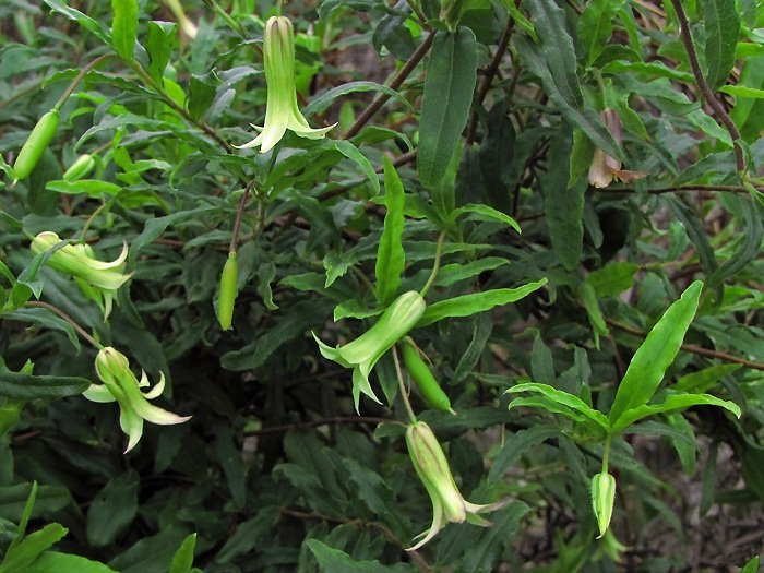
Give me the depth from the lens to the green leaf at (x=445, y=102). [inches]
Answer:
The depth is 13 inches.
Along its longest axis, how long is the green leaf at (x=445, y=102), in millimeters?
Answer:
I'd say 39 millimeters.
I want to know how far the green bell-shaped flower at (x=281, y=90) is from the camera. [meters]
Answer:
Approximately 0.32 meters.
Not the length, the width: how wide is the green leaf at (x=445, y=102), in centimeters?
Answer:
Maybe 1 centimeter.
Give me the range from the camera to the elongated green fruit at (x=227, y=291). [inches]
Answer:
The camera is 13 inches from the elongated green fruit at (x=227, y=291).
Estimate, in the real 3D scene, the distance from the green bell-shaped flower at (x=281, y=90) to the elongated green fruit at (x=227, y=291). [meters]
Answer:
About 0.05 meters apart.
